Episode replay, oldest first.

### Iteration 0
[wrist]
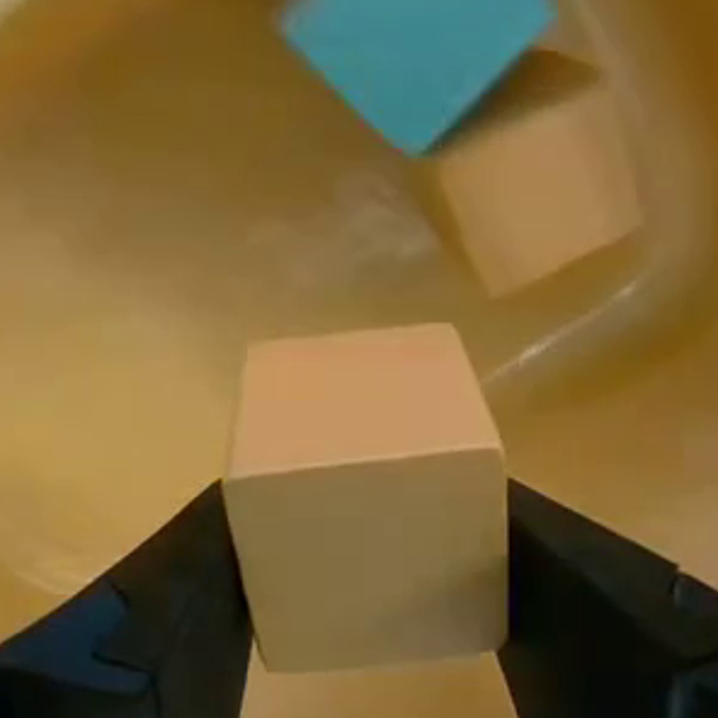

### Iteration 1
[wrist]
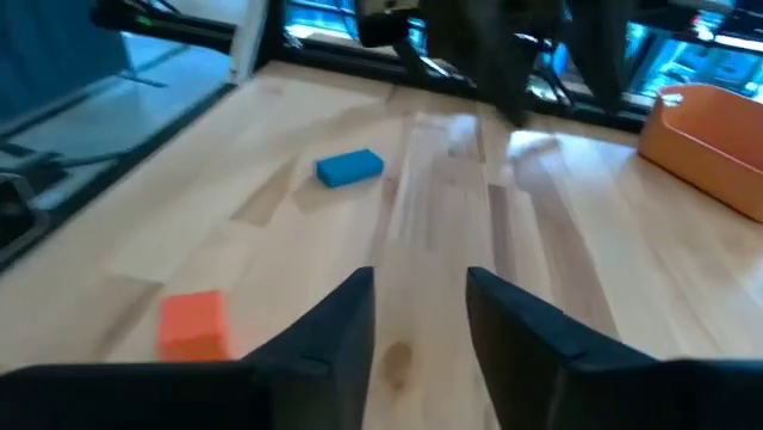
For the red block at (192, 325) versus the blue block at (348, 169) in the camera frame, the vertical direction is down.
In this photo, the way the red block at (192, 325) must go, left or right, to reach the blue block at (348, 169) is right.
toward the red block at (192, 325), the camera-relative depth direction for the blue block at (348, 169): closer
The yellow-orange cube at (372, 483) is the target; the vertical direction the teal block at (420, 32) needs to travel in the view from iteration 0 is down.
